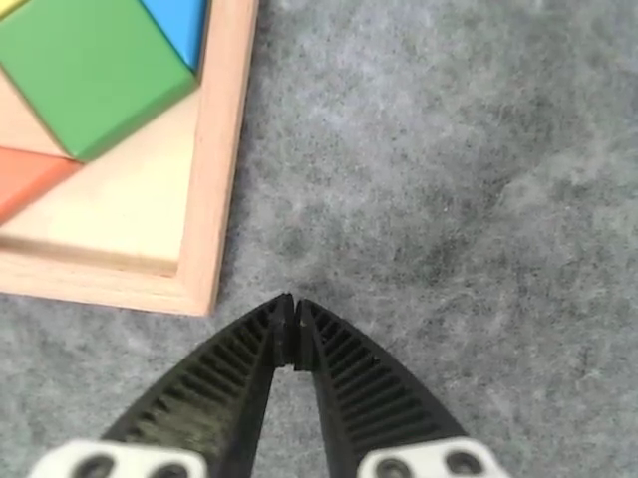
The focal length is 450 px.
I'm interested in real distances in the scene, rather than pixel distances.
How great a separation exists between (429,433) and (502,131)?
0.289ft

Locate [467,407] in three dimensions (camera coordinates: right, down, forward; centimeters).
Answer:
(4.2, 5.1, 13.7)

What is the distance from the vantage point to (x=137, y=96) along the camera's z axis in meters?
0.110

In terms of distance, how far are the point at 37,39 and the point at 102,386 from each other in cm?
9.2

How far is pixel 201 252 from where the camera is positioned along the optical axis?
4.61 inches

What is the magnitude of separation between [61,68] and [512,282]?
0.133 m

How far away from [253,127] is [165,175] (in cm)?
2.7

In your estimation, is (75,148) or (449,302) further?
(449,302)

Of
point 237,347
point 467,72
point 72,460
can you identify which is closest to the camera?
point 72,460

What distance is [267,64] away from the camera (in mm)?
123

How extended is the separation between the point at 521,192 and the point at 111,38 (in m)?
0.116

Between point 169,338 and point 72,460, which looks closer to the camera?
point 72,460

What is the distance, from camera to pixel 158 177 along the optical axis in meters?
0.121

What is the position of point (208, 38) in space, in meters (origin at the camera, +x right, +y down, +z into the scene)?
(-0.030, -0.050, 0.112)

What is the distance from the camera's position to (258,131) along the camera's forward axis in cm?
12.5

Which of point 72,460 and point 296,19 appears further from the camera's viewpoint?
point 296,19

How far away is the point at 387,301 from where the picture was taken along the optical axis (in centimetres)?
13.2

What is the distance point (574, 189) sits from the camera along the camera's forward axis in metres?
0.133

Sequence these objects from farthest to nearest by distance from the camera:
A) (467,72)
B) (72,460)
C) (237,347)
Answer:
(467,72) → (237,347) → (72,460)

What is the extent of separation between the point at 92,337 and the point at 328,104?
93mm

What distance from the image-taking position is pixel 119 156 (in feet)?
0.392

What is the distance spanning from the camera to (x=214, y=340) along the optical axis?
10.3 centimetres

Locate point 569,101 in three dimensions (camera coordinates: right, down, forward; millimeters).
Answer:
(70, -40, 130)
